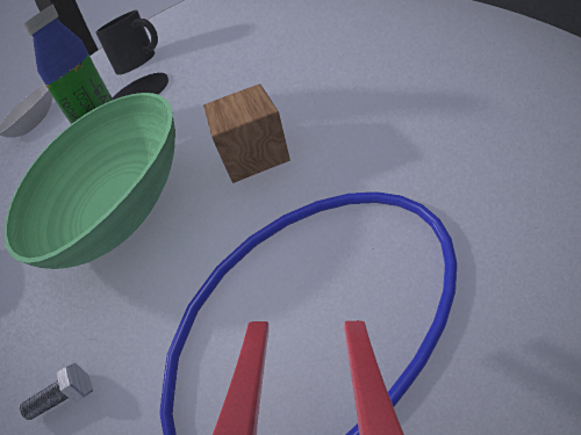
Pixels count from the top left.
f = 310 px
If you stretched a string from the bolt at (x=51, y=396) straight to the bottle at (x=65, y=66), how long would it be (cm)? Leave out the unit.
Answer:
23.7
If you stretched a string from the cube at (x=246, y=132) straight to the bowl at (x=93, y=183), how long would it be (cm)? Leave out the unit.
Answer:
15.2
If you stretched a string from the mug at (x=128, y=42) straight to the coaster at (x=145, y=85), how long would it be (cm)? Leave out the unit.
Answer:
11.0
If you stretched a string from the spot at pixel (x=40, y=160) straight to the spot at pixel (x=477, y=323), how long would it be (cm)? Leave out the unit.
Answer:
31.9
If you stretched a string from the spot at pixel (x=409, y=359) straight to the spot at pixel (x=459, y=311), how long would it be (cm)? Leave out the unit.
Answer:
3.3
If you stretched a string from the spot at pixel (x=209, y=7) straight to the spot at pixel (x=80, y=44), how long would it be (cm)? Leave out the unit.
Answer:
45.1
